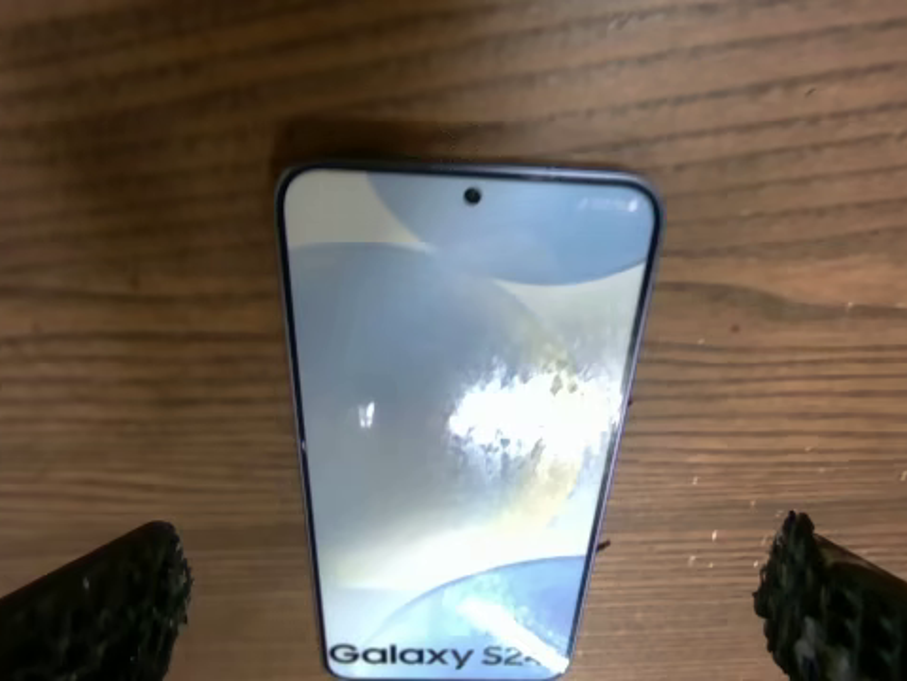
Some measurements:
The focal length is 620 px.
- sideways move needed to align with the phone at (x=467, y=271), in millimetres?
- 3mm left.
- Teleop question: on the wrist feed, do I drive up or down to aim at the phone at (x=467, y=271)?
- Up, in the camera frame.
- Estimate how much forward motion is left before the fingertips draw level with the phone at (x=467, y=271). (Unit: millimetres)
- 47mm along the approach axis.
